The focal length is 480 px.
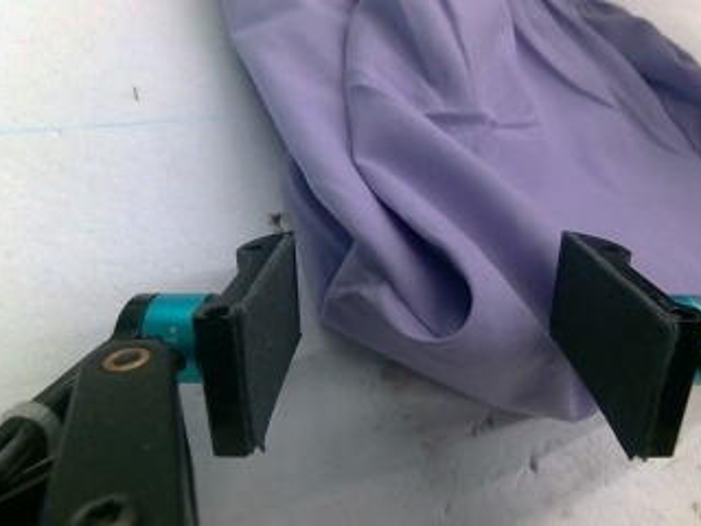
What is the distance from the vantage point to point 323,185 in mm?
98

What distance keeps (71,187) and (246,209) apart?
4.2 cm

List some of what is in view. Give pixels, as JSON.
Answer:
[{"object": "shorts", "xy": [535, 187]}]

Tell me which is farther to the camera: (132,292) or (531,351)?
(132,292)

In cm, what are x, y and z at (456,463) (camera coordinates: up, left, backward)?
(-4.6, -2.4, -10.7)

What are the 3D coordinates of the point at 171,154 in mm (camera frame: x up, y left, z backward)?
(30, 49, -134)

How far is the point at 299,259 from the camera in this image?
0.110m

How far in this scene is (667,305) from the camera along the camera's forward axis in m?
0.066

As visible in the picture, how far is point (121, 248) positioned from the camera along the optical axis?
11.6cm

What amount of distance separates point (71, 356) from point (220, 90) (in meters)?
0.091

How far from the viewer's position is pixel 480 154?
12.4cm

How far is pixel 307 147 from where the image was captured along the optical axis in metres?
0.103

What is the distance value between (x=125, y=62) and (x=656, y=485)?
19.0cm

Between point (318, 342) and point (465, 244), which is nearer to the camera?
point (465, 244)

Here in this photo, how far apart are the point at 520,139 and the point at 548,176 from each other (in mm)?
15

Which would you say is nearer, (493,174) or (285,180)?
(493,174)

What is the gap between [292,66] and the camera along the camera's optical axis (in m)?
0.120

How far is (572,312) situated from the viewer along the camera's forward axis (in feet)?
0.284
